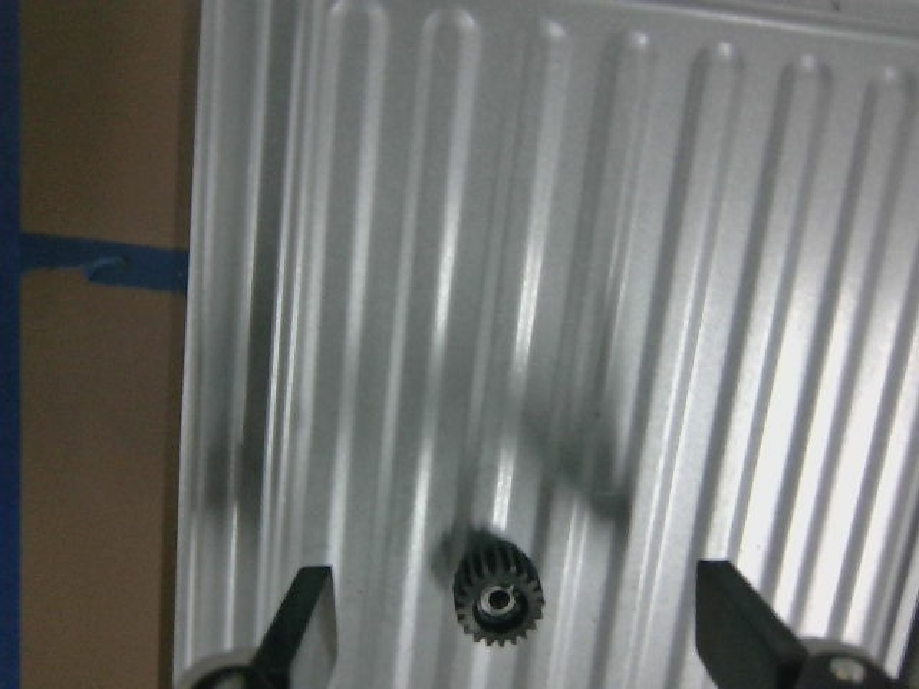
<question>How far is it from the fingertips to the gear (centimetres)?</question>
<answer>That's about 0.6 centimeters.</answer>
